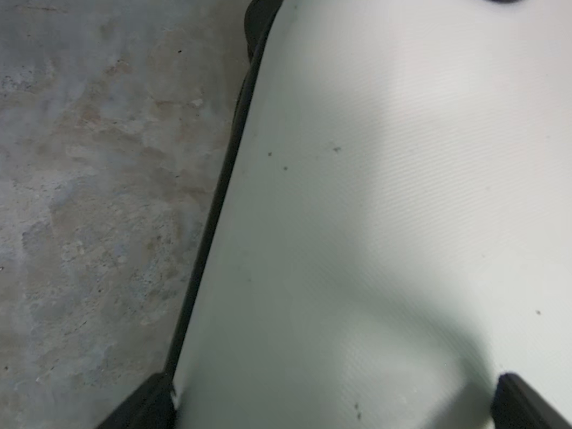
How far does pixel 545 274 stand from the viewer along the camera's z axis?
0.092 m

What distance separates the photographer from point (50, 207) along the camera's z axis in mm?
268

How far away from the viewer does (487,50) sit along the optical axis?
91 millimetres

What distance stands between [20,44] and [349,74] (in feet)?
0.923

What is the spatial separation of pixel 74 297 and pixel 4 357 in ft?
0.158

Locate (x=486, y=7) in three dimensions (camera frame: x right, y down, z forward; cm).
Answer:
(5.6, -5.5, 9.1)

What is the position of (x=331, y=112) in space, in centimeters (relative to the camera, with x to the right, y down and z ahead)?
(1.2, -2.4, 8.7)

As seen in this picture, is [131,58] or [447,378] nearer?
[447,378]

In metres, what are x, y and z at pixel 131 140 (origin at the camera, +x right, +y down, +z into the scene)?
(-0.111, -0.052, 0.279)

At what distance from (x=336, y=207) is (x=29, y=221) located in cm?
25.4

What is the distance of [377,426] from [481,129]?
74 millimetres

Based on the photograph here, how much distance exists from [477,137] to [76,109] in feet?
0.902

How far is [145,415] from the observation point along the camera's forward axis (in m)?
0.088

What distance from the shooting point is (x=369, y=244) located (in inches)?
3.41

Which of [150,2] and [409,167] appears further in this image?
[150,2]

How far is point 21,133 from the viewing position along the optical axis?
0.875 feet

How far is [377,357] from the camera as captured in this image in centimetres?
8.8

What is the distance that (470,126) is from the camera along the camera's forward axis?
8.9cm

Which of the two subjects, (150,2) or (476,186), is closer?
(476,186)

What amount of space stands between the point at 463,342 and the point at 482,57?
0.233ft

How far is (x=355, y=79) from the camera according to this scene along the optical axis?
0.086m
